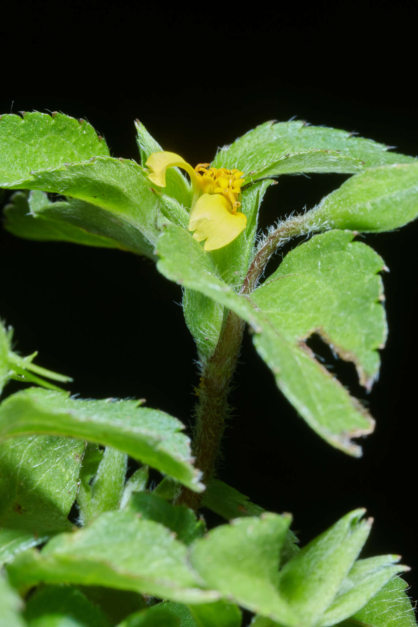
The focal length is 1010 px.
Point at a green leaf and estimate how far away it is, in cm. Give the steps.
Location: (282, 343)
Edge pixels: (167, 224), (372, 420)
Span in pixels = sqrt((372 - 167)^2 + (420 - 224)^2) = 284 px
Actual span: about 1.7 cm
Distance = focal length * actual span / span in pixels = 1010 * 1.7 / 284 = 6.0 cm
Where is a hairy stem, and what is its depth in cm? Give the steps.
Location: (230, 357)
Edge pixels: (180, 500), (292, 217)
Span in pixels = sqrt((292 - 180)^2 + (500 - 217)^2) = 304 px
Actual span: about 2.2 cm
Distance = focal length * actual span / span in pixels = 1010 * 2.2 / 304 = 7.3 cm
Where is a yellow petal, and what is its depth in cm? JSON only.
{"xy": [215, 221], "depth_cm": 7.0}
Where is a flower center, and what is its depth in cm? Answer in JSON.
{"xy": [221, 183], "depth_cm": 7.4}
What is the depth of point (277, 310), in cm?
6.4
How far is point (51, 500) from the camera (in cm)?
6.8
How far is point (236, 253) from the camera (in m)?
0.073
